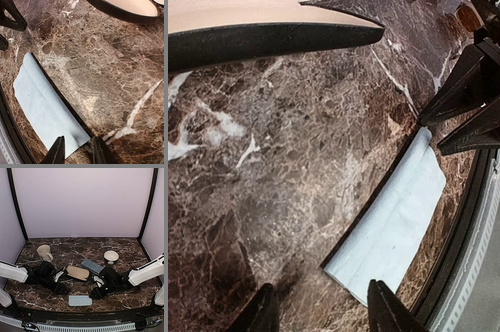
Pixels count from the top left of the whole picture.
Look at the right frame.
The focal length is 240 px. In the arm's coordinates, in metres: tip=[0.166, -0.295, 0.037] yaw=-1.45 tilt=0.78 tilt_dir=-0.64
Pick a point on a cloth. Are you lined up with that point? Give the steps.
Cloth: pixel (393, 221)
Where the gripper would land if lowered straight down: (294, 275)
Offset right in the picture ≈ 0.073 m
Offset up in the picture ≈ 0.023 m
Picture right, in the arm's axes = (cos(yaw), sin(yaw)) = (cos(-1.45), sin(-1.45)) = (0.121, -0.993)
Picture up, in the arm's axes = (-sin(yaw), cos(yaw)) = (0.993, 0.121)
Move = offset right * picture right + offset up * picture up = 0.073 * (0.121, -0.993) + 0.023 * (0.993, 0.121) = (0.032, -0.070) m
Goal = tip + move = (0.166, -0.295) + (0.032, -0.070) = (0.198, -0.365) m
Distance to move = sqrt(0.032^2 + (-0.070)^2) = 0.077 m
Lined up (within 0.02 m)? 0.077 >= 0.02, so no
